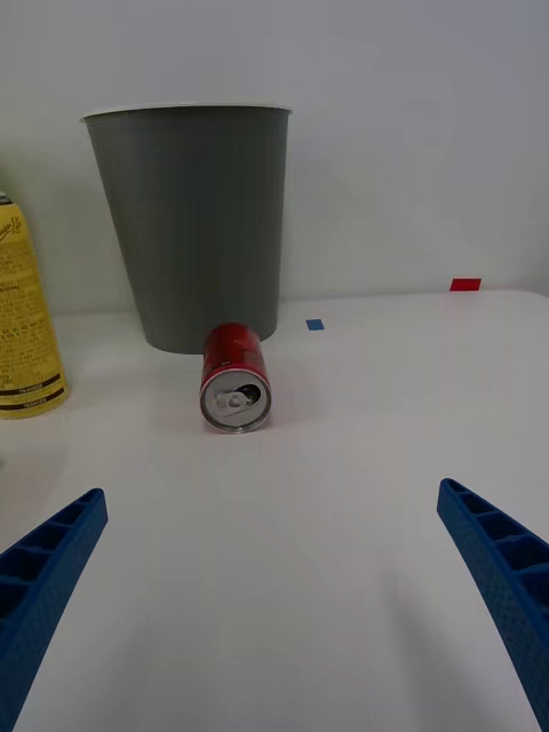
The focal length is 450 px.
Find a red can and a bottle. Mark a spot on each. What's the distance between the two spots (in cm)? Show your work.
Red can: at (235, 384), depth ≈ 32.2 cm
Bottle: at (31, 372), depth ≈ 35.4 cm
Offset in the image plane ≈ 16.5 cm
Depth offset = 35.4 - 32.2 = 3.2 cm
Distance = √(offset in the image plane² + depth offset²) = √(16.5² + 3.2²) = 16.8 cm
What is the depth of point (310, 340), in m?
0.504
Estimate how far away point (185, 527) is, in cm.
25.1
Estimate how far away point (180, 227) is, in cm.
41.4
